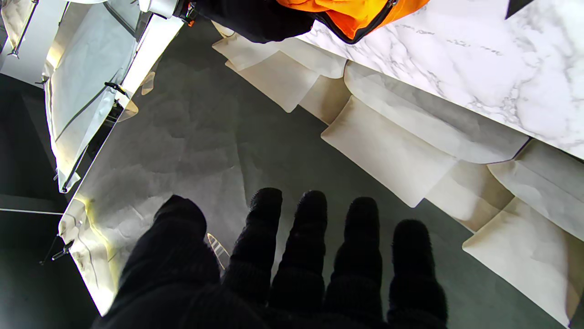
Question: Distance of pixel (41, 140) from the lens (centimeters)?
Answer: 343.2 centimeters.

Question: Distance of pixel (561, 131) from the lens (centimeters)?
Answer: 28.3 centimeters.

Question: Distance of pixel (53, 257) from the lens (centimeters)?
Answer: 290.9 centimeters.

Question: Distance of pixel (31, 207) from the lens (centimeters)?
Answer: 276.7 centimeters.

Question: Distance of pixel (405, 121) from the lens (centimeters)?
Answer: 61.3 centimeters.

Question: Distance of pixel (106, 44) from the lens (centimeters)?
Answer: 137.4 centimeters.

